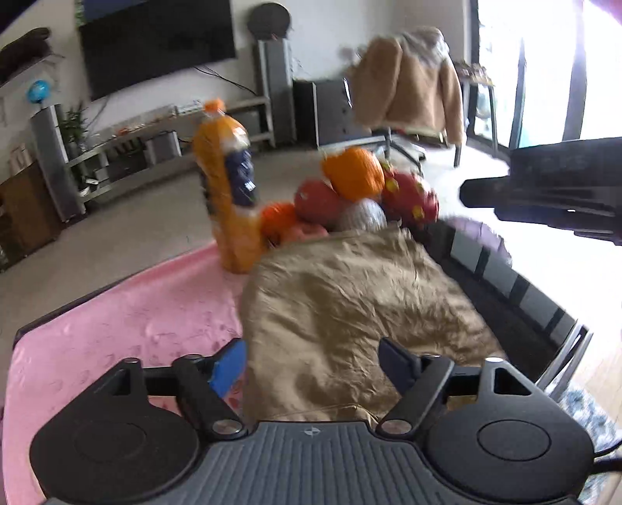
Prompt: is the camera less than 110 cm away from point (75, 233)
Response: no

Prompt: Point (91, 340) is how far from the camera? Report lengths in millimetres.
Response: In this image, the depth of point (91, 340) is roughly 383 mm.

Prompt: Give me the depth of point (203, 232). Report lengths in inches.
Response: Looking through the camera, point (203, 232) is about 52.9 in away.

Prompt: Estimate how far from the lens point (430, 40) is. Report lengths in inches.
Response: From the viewpoint of this photo, point (430, 40) is 41.3 in away.

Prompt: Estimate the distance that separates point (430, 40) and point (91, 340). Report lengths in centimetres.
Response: The direct distance between point (430, 40) and point (91, 340) works out to 178.1 cm.

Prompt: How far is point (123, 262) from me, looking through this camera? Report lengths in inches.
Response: In camera coordinates, point (123, 262) has a depth of 47.7 in.

